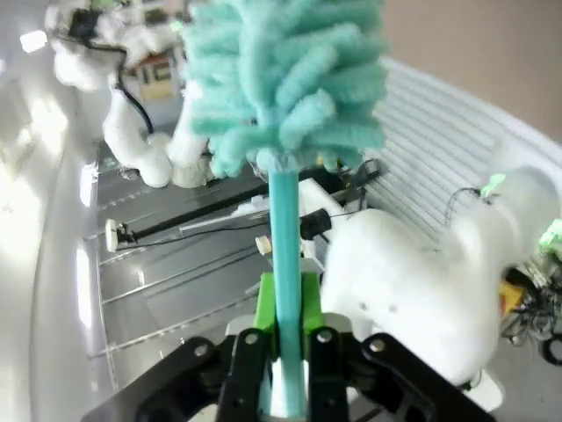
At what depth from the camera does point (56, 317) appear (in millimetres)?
2114

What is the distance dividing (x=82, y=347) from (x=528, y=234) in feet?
10.373

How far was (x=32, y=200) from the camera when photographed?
2.329m

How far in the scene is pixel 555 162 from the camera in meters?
0.394

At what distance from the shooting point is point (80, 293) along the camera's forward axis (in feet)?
9.169

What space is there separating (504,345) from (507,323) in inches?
3.06

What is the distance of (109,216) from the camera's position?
403.0cm

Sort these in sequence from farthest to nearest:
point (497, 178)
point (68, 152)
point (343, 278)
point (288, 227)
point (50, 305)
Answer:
1. point (68, 152)
2. point (50, 305)
3. point (497, 178)
4. point (343, 278)
5. point (288, 227)

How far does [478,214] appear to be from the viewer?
1.249 ft

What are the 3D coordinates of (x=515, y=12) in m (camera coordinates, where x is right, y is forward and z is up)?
(0.289, 0.256, 0.254)

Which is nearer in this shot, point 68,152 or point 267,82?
point 267,82

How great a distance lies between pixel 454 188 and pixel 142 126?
0.961 m

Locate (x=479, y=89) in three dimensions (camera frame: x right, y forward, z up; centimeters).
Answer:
(28.0, 36.7, 18.3)

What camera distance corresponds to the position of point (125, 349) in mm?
2673

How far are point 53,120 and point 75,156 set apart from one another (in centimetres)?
83.5

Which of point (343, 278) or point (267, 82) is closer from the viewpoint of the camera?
point (267, 82)

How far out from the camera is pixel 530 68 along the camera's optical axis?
0.276 m

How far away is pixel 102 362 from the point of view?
2459 millimetres

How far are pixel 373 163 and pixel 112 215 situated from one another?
4.110m

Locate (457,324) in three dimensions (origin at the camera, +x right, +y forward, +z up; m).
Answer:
(0.183, 0.284, -0.111)

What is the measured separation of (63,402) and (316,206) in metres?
2.241

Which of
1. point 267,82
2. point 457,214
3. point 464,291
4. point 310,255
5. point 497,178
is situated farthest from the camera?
point 310,255

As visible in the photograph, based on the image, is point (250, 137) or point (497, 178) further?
point (497, 178)
